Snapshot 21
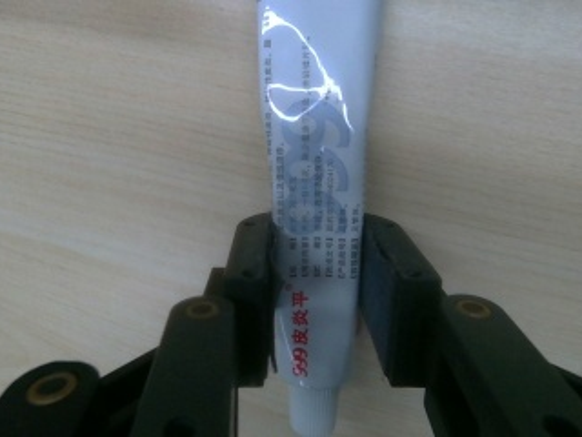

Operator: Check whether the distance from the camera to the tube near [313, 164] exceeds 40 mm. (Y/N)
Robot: Y
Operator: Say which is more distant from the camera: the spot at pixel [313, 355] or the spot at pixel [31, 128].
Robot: spot at pixel [31, 128]
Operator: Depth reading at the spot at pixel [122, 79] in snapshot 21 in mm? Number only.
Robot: 112
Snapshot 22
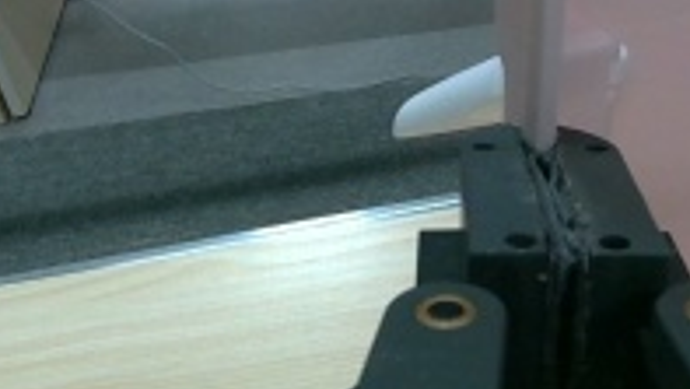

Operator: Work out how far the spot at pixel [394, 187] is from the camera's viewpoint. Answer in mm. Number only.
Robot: 1360
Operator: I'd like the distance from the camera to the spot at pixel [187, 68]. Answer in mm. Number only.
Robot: 1712
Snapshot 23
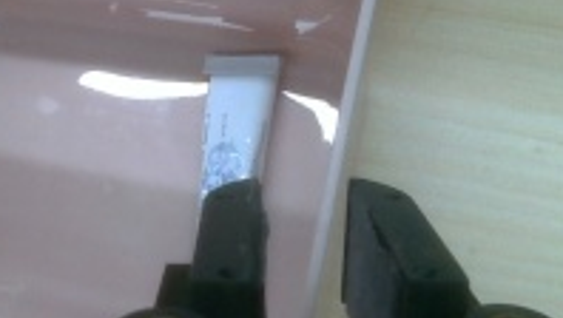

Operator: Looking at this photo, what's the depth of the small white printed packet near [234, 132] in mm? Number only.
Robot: 249
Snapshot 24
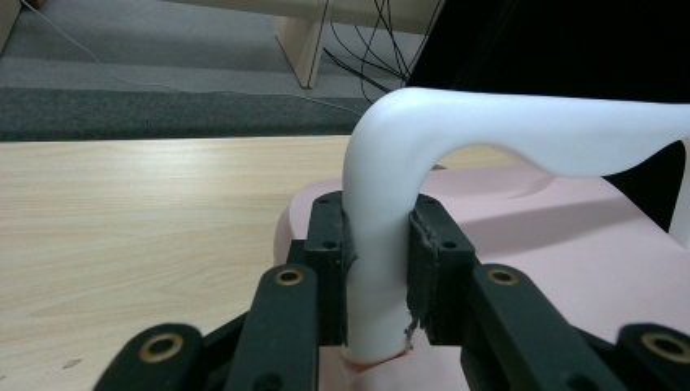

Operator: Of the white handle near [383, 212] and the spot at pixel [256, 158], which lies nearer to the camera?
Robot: white handle near [383, 212]
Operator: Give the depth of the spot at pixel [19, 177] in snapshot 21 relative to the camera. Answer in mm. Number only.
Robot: 127
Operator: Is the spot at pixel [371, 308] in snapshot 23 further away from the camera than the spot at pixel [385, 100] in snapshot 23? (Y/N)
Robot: N
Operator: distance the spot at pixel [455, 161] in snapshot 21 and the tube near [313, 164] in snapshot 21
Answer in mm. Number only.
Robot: 44
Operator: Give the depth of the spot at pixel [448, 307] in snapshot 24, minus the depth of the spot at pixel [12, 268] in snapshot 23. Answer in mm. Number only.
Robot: -185
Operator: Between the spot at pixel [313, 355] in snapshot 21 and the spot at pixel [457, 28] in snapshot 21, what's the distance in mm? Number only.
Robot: 89
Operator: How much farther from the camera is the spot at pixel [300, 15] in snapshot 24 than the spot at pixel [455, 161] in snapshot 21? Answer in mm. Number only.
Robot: 1308
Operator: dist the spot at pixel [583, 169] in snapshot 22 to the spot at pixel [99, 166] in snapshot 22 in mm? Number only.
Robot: 1466
